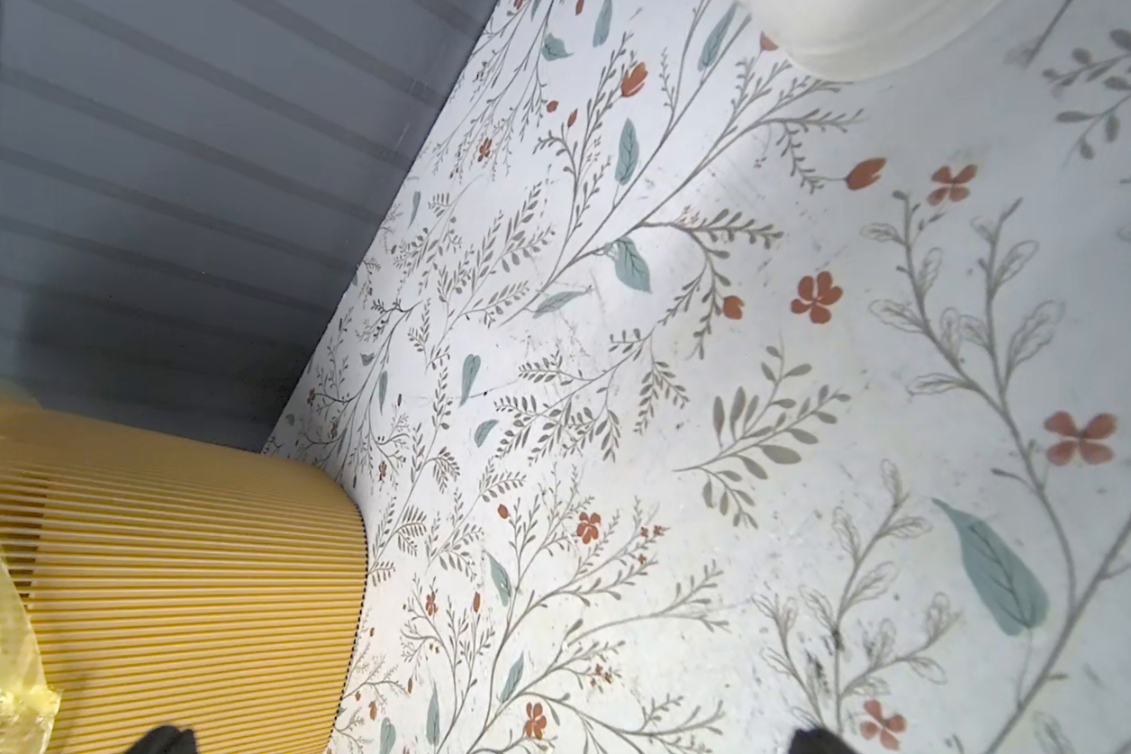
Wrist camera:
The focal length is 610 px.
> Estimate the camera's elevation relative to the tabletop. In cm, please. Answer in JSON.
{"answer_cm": 20.2}
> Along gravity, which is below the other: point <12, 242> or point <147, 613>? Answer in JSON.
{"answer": "point <147, 613>"}
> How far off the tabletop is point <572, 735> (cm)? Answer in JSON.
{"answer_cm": 0.0}
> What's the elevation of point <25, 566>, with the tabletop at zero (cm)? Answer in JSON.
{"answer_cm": 20.1}
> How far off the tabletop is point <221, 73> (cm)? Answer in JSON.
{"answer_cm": 14.1}
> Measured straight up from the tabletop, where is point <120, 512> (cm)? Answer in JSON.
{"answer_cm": 16.1}
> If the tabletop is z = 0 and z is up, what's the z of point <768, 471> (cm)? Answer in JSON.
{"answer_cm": 0.0}
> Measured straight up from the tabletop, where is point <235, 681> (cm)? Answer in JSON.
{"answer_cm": 8.3}
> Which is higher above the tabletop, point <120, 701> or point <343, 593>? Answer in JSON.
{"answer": "point <120, 701>"}
